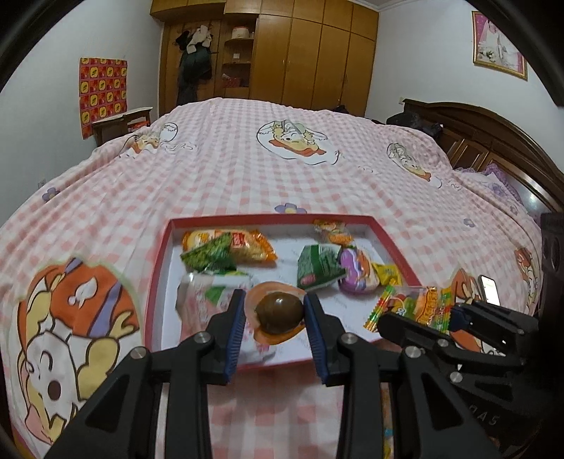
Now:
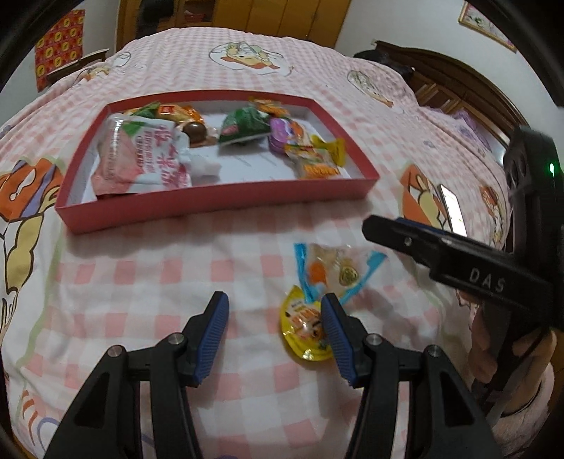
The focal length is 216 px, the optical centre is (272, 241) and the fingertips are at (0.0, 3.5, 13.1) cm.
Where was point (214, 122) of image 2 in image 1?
[282, 250]
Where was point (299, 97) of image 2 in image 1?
[359, 214]
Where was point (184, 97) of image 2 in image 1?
[250, 220]
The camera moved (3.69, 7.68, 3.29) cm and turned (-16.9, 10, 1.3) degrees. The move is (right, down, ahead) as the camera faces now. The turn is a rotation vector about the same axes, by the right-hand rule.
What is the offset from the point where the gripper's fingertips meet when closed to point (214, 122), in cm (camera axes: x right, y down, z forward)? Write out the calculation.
Match in image 1: (282, 250)
Lens distortion: too large to triangulate
Estimated depth ≈ 22.1 cm
Right of the camera ≈ -6.9 cm
Down from the camera ≈ -14.0 cm
Offset = (right, down, depth) - fingertips = (-6.9, -14.0, 22.1) - (0.0, 3.5, 13.1) = (-6.9, -17.5, 9.0) cm
If I closed now, would that point be between the fingertips? no
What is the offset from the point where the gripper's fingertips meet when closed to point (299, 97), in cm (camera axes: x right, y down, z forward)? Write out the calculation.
Match in image 1: (359, 214)
Lens distortion: too large to triangulate
Estimated depth ≈ 25.4 cm
Right of the camera ≈ 3.7 cm
Down from the camera ≈ -20.3 cm
Offset = (right, down, depth) - fingertips = (3.7, -20.3, 25.4) - (0.0, 3.5, 13.1) = (3.7, -23.8, 12.3) cm
If I closed now, would that point be between the fingertips? no
